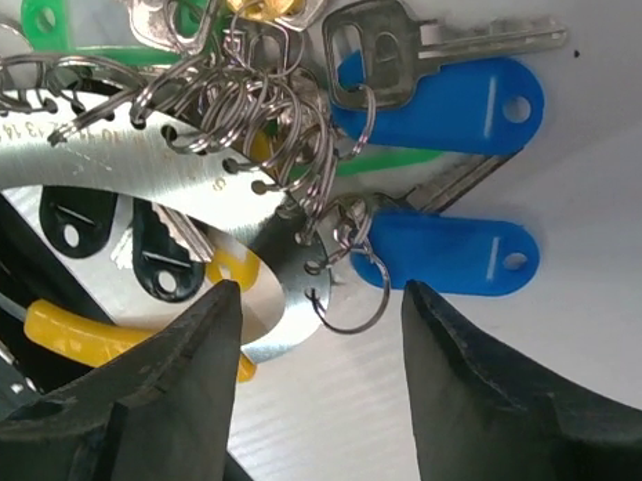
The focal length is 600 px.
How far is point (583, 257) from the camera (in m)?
0.15
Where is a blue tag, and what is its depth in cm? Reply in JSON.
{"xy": [474, 256], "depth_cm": 15.1}
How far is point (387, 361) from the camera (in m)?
0.17
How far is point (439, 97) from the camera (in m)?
0.13
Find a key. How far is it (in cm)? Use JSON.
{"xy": [409, 47], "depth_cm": 13.2}
